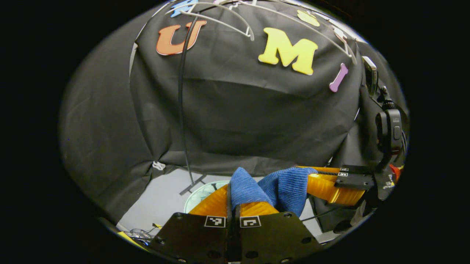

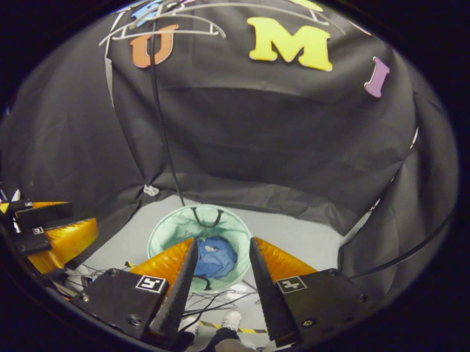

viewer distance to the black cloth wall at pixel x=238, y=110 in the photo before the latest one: 62 centimeters.
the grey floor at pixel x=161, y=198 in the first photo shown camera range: 68 centimeters.
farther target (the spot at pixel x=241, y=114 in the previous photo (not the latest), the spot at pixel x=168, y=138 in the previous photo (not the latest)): The spot at pixel x=168, y=138 in the previous photo (not the latest).
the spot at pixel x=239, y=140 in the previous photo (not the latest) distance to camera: 76 centimeters.
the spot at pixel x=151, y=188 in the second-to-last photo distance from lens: 71 centimeters.
